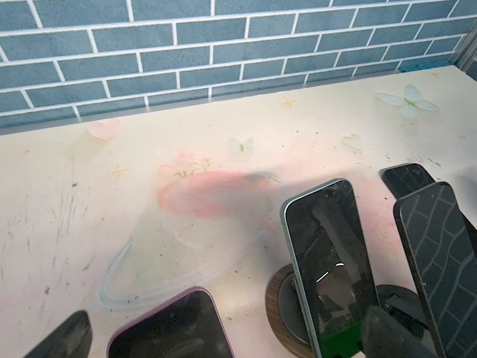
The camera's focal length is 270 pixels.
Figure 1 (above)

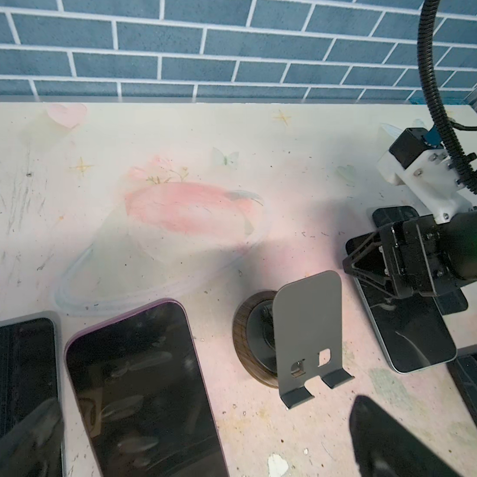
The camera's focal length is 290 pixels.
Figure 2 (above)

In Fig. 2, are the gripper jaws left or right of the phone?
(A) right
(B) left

A

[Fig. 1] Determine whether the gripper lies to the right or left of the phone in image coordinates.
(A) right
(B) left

B

